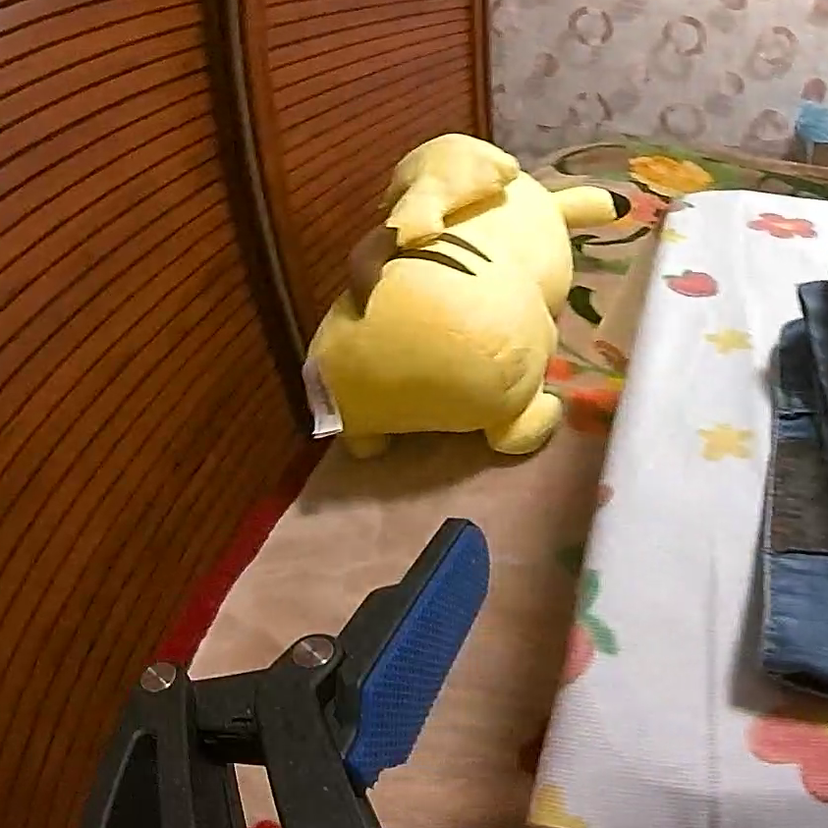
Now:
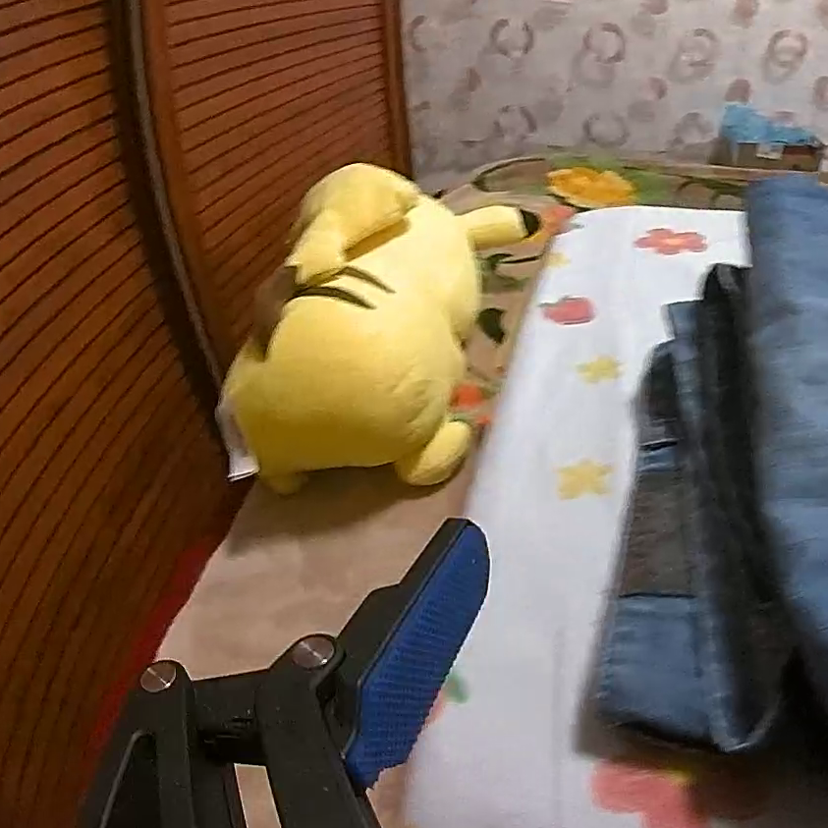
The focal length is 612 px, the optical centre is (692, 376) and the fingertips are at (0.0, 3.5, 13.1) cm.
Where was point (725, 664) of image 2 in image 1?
out of view
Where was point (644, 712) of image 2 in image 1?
[811, 662]
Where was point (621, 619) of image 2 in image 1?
[777, 574]
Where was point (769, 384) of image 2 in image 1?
out of view
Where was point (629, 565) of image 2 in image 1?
[776, 525]
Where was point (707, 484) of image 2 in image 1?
out of view
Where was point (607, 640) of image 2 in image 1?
[764, 595]
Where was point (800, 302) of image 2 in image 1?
out of view
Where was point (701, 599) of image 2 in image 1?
out of view
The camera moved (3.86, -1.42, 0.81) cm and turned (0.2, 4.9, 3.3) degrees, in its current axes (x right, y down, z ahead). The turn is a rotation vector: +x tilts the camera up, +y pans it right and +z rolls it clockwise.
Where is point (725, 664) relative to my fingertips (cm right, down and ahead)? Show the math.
Match in image 1: out of view, so can't triangulate
Depth by eye ≈ 16.7 cm
Right of the camera ≈ 1.0 cm
Down from the camera ≈ 8.5 cm
From the fingertips = (right, down, depth) - fingertips = (1.0, 8.5, 16.7) - (0.0, 3.5, 13.1) = (1.0, 5.0, 3.6) cm
If I closed now, would that point be between the fingertips? no
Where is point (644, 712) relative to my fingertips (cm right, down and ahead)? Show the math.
Match in image 1: (811, 662)
Lens distortion: too large to triangulate
Depth by eye ≈ 15.7 cm
Right of the camera ≈ -1.4 cm
Down from the camera ≈ 9.7 cm
From the fingertips = (right, down, depth) - fingertips = (-1.4, 9.7, 15.7) - (0.0, 3.5, 13.1) = (-1.4, 6.2, 2.6) cm
If I closed now, would that point be between the fingertips? no
